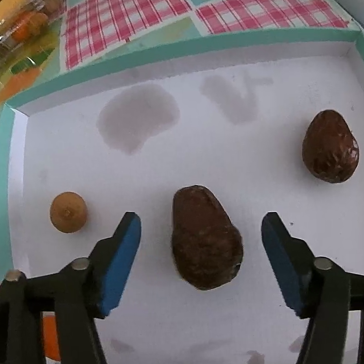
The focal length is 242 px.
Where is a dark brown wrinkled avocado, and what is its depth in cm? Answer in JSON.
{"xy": [205, 243], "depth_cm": 10.7}
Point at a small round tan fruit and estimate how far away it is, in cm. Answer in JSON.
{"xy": [69, 212], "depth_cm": 12.6}
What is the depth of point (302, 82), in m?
0.155
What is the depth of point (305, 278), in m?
0.067
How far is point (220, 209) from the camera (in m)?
0.124
